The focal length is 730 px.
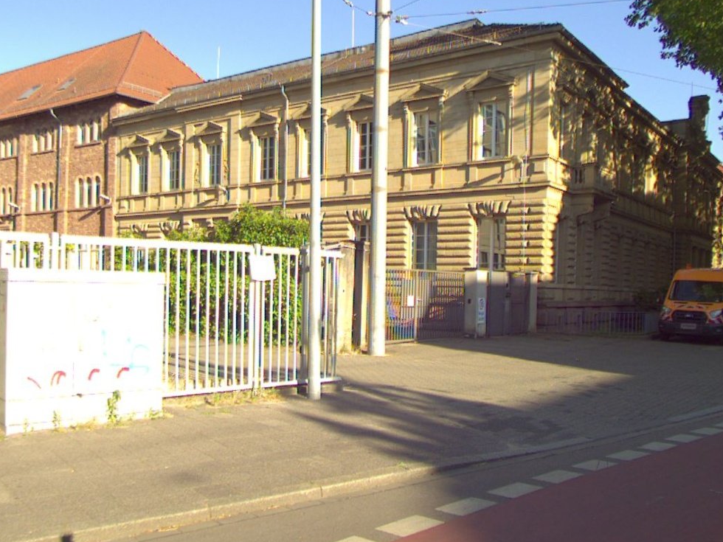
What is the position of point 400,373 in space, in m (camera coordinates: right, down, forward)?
(0.66, 1.71, 12.82)

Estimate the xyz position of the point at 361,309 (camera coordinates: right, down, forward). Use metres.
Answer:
(-0.04, 0.85, 16.79)

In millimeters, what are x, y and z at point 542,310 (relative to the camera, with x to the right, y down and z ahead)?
(6203, 1337, 26293)

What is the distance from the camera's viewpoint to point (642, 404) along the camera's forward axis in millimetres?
10733

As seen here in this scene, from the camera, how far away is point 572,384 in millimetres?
12606

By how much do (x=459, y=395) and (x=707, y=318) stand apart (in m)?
16.7

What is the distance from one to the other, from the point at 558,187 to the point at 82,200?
27146mm

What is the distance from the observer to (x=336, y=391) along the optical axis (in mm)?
10074

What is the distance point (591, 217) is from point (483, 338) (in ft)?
36.0

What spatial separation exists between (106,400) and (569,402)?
6.38 m

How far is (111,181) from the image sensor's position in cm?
3961

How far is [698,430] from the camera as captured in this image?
8.92 meters

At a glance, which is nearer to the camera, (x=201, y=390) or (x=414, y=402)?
(x=201, y=390)

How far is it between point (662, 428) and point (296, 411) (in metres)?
4.24

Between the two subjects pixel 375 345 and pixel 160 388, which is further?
pixel 375 345

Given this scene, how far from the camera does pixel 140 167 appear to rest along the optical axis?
39297 millimetres

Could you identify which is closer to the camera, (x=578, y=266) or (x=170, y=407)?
(x=170, y=407)

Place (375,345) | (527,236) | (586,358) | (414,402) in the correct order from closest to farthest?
1. (414,402)
2. (375,345)
3. (586,358)
4. (527,236)

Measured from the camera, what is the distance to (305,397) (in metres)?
9.49

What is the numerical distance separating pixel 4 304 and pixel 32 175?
4155 centimetres

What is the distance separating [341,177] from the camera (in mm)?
31241

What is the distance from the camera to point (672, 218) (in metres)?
44.5

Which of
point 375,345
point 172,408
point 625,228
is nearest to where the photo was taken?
point 172,408
